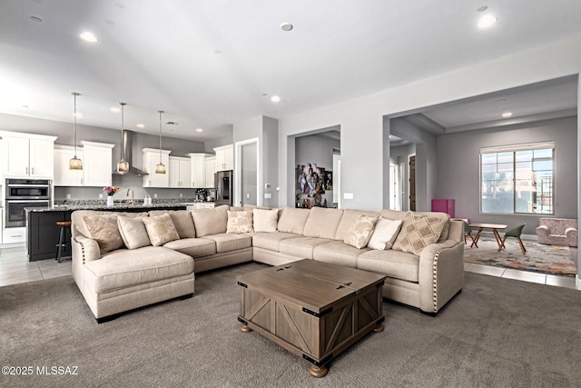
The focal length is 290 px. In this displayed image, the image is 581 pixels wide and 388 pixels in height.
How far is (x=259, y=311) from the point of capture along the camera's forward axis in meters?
2.28

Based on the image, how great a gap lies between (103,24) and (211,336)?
322cm

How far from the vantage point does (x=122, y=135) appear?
26.2 feet

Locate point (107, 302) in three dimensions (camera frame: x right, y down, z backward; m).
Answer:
(-1.62, 0.96, -2.60)

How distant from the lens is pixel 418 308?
9.21 ft

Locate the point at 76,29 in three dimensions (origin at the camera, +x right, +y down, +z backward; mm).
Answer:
(-2262, -1739, -3104)

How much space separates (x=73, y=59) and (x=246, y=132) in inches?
148

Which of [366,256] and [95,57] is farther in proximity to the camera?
[95,57]

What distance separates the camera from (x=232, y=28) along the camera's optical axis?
3127mm

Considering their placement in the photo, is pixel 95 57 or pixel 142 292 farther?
pixel 95 57

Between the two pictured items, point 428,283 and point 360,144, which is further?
point 360,144

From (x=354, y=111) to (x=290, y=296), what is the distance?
14.2 feet

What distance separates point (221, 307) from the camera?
9.46 ft

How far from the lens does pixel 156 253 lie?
324cm

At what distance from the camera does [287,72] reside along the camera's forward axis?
4297mm

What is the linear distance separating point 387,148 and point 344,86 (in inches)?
52.7

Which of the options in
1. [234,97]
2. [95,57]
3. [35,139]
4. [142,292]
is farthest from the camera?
[35,139]

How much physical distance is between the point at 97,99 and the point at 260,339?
5.49 metres

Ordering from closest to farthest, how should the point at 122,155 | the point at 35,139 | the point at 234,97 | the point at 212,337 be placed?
the point at 212,337, the point at 234,97, the point at 35,139, the point at 122,155

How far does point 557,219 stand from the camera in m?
6.44

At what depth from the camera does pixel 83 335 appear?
234 centimetres

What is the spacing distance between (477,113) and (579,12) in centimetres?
409

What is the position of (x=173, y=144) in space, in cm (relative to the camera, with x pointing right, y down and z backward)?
(-371, -156, -933)
